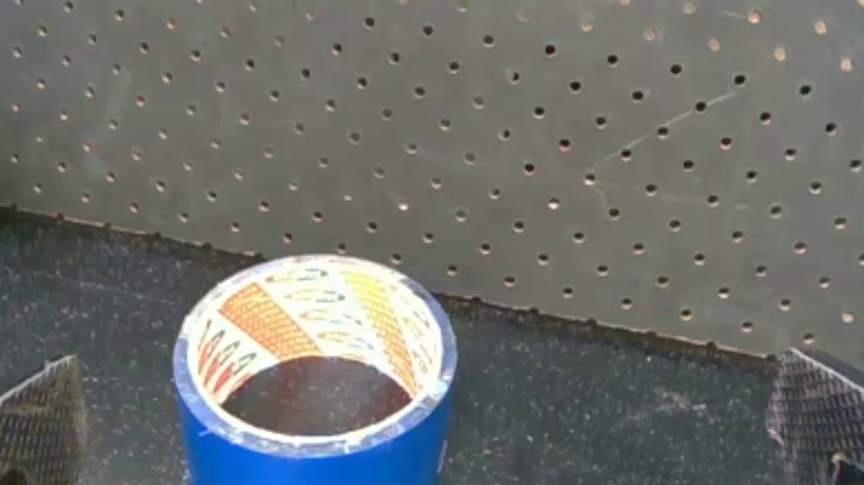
Looking at this frame, how far are the fingertips from the blue tape roll at (315, 388)?
(A) 7.9 inches
(B) 15.5 inches
(A)

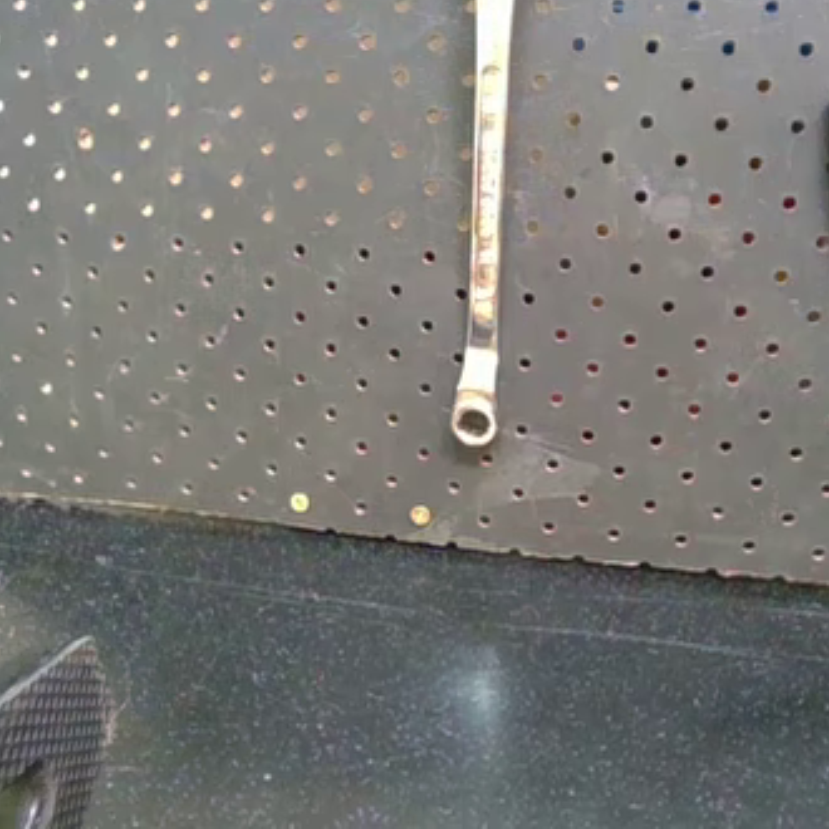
Looking at this frame, how far are the fingertips from the wrench at (491, 177)?
(A) 8.8 inches
(B) 14.6 inches
(C) 24.1 inches
(A)

